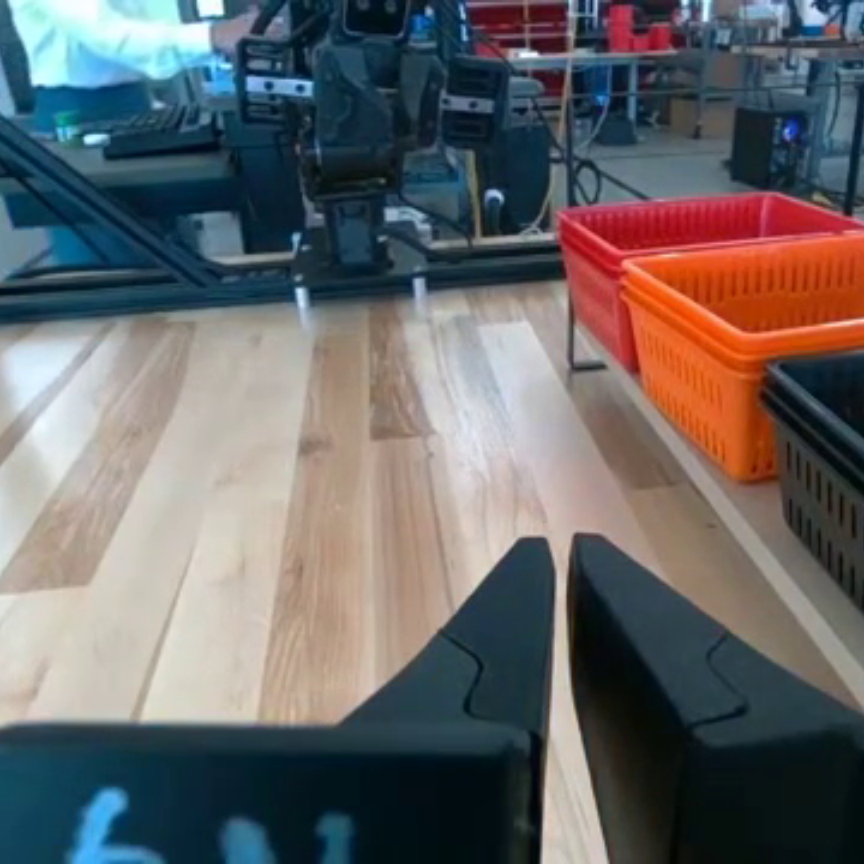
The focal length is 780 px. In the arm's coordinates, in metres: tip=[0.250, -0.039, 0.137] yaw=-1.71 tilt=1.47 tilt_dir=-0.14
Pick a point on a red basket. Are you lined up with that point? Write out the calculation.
Red basket: pixel (663, 224)
Going straight down, the gripper lands: below the image
Offset right in the image ≈ 0.105 m
Offset up in the image ≈ 0.424 m
Image right, in the arm's axes = (cos(yaw), sin(yaw)) = (cos(-1.71), sin(-1.71)) = (-0.139, -0.990)
Image up, in the arm's axes = (-sin(yaw), cos(yaw)) = (0.990, -0.139)
Move = offset right · image right + offset up · image up = 0.105 · (-0.139, -0.990) + 0.424 · (0.990, -0.139) = (0.405, -0.163) m
Target = tip + move = (0.250, -0.039) + (0.405, -0.163) = (0.655, -0.202) m
Distance to move = √(0.405² + (-0.163)²) = 0.437 m
Lined up (within 0.02 m)? 0.437 ≥ 0.02, so no
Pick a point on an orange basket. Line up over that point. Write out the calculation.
Orange basket: pixel (850, 286)
Going straight down, the gripper lands: below the image
Offset right in the image ≈ 0.198 m
Offset up in the image ≈ 0.346 m
Image right, in the arm's axes = (cos(yaw), sin(yaw)) = (cos(-1.71), sin(-1.71)) = (-0.139, -0.990)
Image up, in the arm's axes = (-sin(yaw), cos(yaw)) = (0.990, -0.139)
Move = offset right · image right + offset up · image up = 0.198 · (-0.139, -0.990) + 0.346 · (0.990, -0.139) = (0.315, -0.244) m
Target = tip + move = (0.250, -0.039) + (0.315, -0.244) = (0.565, -0.283) m
Distance to move = √(0.315² + (-0.244)²) = 0.398 m
Lined up before moving (within 0.02 m)? 0.398 ≥ 0.02, so no
